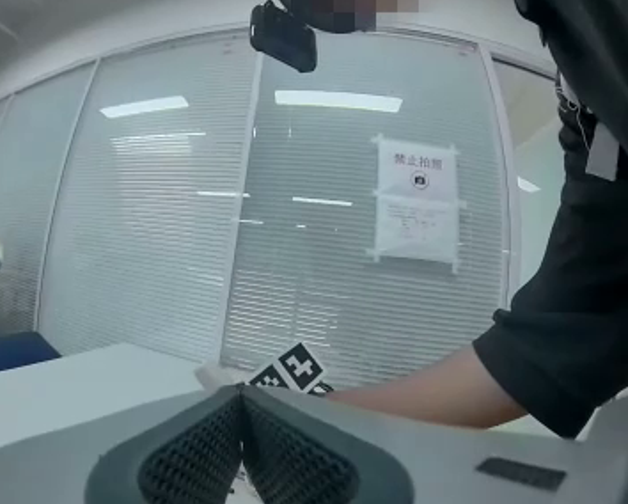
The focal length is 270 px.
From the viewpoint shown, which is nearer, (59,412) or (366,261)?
(59,412)

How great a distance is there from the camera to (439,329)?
0.965 meters

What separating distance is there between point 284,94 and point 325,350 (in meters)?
1.023

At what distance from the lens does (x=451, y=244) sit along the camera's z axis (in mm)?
987

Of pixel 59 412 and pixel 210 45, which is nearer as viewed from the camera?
pixel 59 412

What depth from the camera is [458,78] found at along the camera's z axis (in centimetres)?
104.0

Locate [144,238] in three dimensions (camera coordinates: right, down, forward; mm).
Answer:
(-707, -59, 972)

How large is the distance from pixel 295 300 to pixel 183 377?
0.464 meters

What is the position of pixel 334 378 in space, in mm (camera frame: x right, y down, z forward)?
(89, 461, 941)

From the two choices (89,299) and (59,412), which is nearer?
(59,412)

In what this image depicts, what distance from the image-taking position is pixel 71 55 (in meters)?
1.038

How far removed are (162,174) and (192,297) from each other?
1.809 feet

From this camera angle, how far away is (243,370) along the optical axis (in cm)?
93.9

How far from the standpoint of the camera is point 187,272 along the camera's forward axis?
3.157ft

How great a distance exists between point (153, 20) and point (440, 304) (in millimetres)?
2014

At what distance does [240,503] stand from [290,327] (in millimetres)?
580

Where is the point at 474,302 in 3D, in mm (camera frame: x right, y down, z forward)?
(607, 183, 975)

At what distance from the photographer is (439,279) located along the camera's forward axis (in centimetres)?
97.7

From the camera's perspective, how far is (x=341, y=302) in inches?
38.03

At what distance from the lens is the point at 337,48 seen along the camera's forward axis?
1.044 metres

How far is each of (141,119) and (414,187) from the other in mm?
1240
